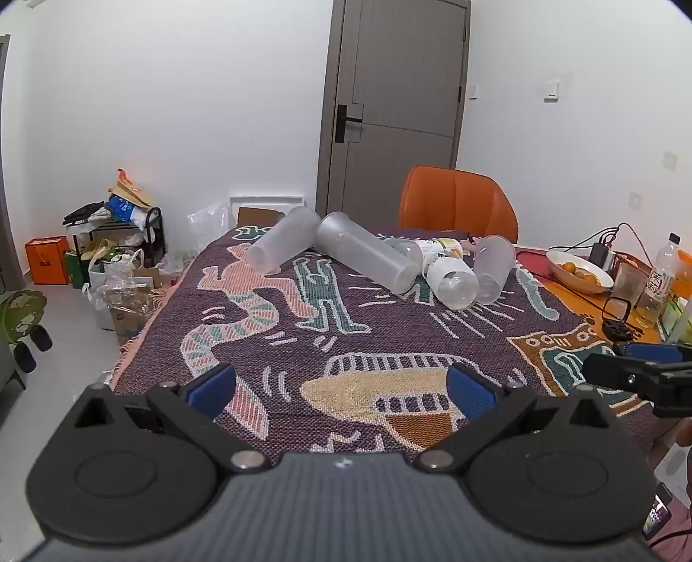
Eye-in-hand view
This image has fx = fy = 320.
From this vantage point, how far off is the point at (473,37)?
1388 millimeters.
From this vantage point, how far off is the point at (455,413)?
285 millimeters.
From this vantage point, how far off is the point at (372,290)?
487 millimeters.
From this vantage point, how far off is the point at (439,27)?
1400 millimeters.
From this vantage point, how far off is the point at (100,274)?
1310 millimeters.
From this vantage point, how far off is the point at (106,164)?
1494 millimeters.
